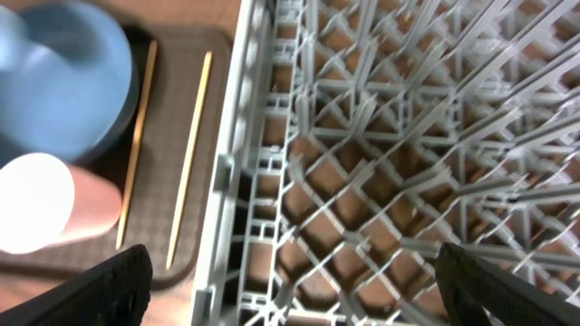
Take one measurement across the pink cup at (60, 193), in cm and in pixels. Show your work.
Actual span ~ 6.9 cm
Edge pixels: (60, 160), (60, 243)
Span in pixels = 243 - 160 = 83 px
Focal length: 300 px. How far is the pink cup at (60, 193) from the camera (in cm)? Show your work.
Depth = focal length * actual span / span in pixels = 300 * 6.9 / 83 = 24.9 cm
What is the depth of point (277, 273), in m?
0.280
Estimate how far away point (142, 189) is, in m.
0.314
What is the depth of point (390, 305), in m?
0.273
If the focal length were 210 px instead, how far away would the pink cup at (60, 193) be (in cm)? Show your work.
Depth = focal length * actual span / span in pixels = 210 * 6.9 / 83 = 17.5 cm
